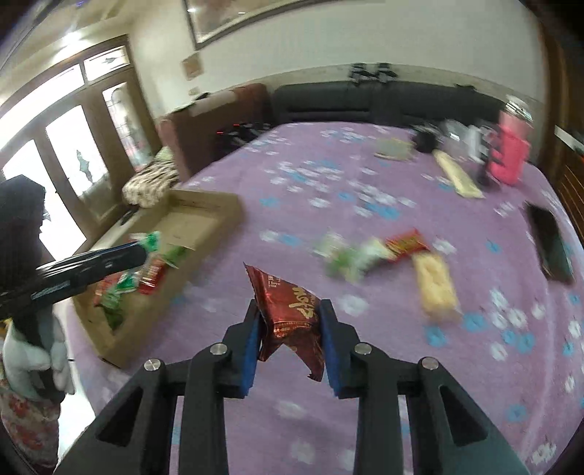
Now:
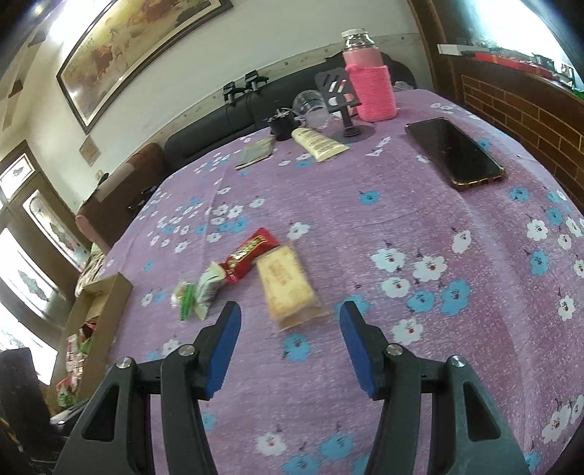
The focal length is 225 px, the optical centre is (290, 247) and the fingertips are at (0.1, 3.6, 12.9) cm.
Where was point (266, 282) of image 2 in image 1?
[421, 276]
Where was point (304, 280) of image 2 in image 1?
[451, 288]
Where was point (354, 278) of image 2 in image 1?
[478, 302]
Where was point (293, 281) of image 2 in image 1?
[444, 285]
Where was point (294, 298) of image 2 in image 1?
[442, 298]
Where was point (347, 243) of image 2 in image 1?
[476, 274]
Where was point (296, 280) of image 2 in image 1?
[446, 285]
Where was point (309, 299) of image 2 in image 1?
[453, 303]
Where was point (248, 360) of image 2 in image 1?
[397, 334]
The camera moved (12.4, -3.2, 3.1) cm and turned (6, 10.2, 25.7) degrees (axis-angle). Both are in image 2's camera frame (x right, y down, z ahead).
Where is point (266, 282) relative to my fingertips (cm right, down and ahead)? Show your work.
In image 1: (421, 276)
Lens distortion: too large to triangulate
Depth by eye ~ 18.9 cm
Right of the camera = (x - centre x) * depth / focal length = (266 - 290) * 18.9 / 225 = -2.0 cm
Down from the camera = (y - centre y) * depth / focal length = (282 - 247) * 18.9 / 225 = 2.9 cm
From the fingertips = (right, down, depth) - fingertips = (-2.0, 2.9, 18.9) - (0.1, 3.6, 12.9) = (-2.1, -0.7, 6.0) cm
Is that point where the fingertips would close? no
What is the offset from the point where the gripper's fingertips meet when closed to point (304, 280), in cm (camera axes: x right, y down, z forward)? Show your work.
In image 1: (451, 288)
Lens distortion: too large to triangulate
Depth by eye ~ 17.6 cm
Right of the camera = (x - centre x) * depth / focal length = (304 - 290) * 17.6 / 225 = 1.1 cm
Down from the camera = (y - centre y) * depth / focal length = (280 - 247) * 17.6 / 225 = 2.6 cm
From the fingertips = (right, down, depth) - fingertips = (1.1, 2.6, 17.6) - (0.1, 3.6, 12.9) = (1.0, -1.0, 4.7) cm
Is that point where the fingertips would close? no
